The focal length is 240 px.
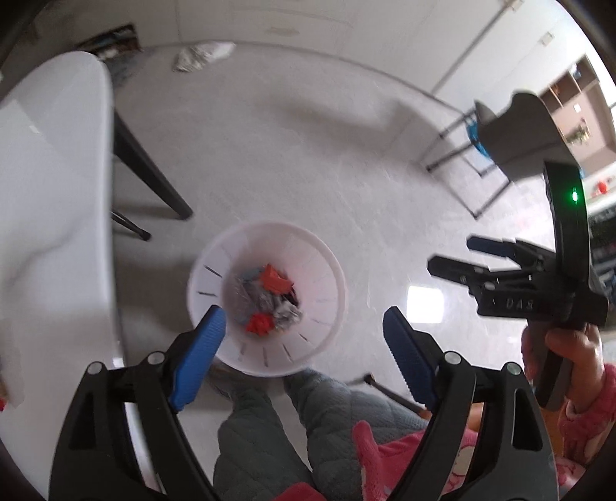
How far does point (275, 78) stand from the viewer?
111.3 cm

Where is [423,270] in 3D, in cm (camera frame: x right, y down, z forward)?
(56.8, 9.1, 102.3)

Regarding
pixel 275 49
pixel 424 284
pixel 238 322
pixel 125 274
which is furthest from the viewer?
pixel 275 49

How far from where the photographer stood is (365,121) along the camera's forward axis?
1.155 metres

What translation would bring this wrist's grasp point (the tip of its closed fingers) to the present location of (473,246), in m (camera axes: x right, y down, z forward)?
(0.187, -0.040, 0.083)

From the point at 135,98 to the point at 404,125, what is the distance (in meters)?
1.665

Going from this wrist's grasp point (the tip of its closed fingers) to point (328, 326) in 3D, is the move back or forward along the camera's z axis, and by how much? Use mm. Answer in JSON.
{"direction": "forward", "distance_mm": 268}

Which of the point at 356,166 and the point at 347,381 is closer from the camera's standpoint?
the point at 347,381

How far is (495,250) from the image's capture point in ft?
0.627

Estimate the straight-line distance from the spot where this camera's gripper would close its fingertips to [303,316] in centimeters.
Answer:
41.3

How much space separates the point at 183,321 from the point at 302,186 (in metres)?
0.723

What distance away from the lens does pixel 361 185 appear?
104.3 cm

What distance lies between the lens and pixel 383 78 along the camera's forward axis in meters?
1.318

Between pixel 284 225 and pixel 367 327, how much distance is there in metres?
0.701

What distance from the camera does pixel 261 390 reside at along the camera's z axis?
29.21 inches

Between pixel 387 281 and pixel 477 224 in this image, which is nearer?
pixel 387 281

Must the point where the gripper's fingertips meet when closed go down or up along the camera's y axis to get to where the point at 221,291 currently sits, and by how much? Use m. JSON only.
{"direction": "down", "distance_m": 0.047}

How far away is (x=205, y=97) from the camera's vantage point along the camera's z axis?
0.999 m

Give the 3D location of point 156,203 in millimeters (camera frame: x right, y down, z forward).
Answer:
(-615, -200, 844)

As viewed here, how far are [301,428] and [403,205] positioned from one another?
3.606ft

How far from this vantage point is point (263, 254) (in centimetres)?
49.9

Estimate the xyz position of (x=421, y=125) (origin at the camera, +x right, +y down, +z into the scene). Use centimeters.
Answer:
(78.1, -83.3, 127.2)

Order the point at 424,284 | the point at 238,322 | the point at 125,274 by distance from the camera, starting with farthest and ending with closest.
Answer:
1. the point at 424,284
2. the point at 125,274
3. the point at 238,322

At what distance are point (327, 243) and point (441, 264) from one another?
790 millimetres

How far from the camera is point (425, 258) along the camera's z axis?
103.6cm

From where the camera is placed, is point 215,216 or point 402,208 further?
point 402,208

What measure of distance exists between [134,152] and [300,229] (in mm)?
403
